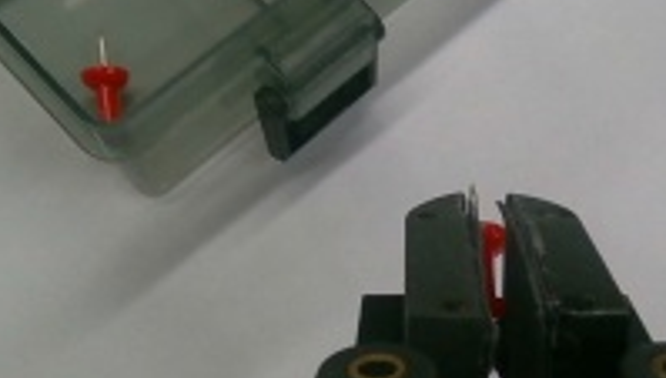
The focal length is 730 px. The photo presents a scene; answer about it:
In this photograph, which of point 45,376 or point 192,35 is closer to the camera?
point 45,376

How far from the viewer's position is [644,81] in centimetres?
16.8

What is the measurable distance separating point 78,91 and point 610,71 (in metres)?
0.118

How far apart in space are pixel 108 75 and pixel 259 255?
46 mm

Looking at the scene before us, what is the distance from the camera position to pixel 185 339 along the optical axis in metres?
0.145

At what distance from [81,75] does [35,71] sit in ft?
0.123

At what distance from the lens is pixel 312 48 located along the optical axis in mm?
126

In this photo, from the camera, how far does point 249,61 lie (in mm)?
122

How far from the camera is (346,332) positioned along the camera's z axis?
0.482 feet

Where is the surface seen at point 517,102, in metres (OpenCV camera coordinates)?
(0.042, -0.020, 0.164)

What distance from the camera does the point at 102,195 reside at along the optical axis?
0.152 meters

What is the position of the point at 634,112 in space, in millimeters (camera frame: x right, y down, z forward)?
(71, -18, 166)

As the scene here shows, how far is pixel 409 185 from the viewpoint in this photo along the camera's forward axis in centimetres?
15.7

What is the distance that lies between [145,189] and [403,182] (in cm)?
5.2

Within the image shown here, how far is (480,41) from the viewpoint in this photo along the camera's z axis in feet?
0.552

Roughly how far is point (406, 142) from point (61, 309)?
0.255 ft

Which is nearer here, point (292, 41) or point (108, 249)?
point (292, 41)

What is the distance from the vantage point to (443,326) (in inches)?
2.95

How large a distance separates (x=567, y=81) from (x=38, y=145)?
11.5 centimetres

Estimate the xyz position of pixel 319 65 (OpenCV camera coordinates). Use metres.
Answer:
(-0.002, -0.021, 0.129)
